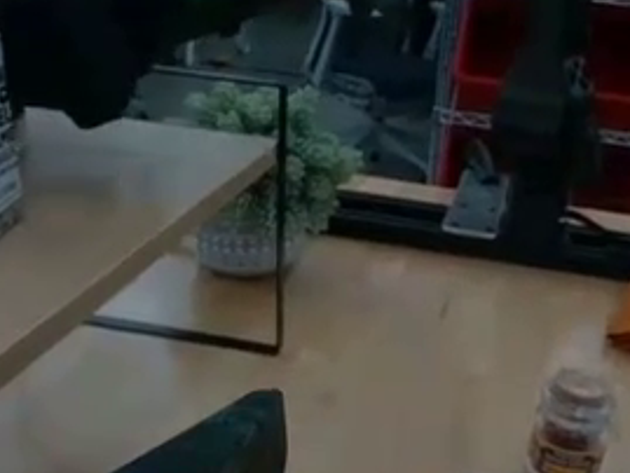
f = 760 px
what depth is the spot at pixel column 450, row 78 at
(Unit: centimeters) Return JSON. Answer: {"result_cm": 197.9}
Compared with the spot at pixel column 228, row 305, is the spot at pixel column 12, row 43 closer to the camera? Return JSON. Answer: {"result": true}
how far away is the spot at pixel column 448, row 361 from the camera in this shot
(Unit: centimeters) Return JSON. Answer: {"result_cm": 51.0}
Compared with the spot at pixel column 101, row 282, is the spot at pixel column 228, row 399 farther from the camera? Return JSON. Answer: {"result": true}
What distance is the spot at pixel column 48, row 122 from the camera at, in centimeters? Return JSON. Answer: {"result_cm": 46.9}
